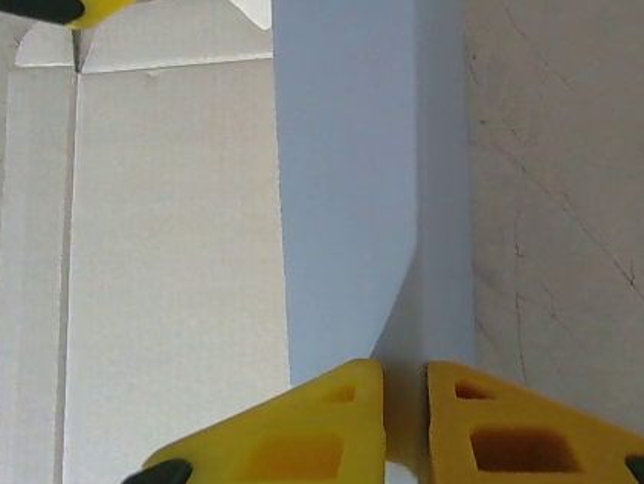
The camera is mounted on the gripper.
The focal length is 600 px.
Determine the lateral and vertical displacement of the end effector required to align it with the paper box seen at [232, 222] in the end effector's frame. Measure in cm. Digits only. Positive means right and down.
[-6.6, 4.8]
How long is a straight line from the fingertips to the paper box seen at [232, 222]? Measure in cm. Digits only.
15.5
